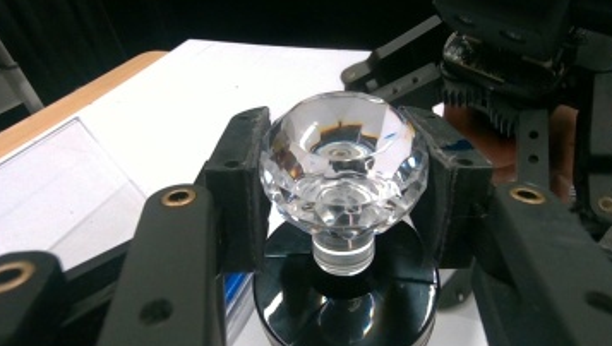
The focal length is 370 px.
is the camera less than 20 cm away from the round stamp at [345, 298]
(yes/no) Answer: yes
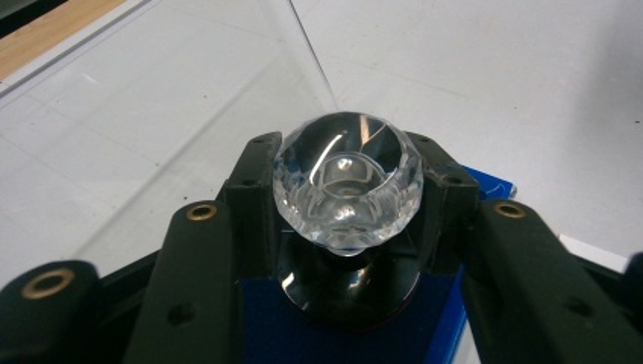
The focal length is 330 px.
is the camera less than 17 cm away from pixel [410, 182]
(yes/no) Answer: yes
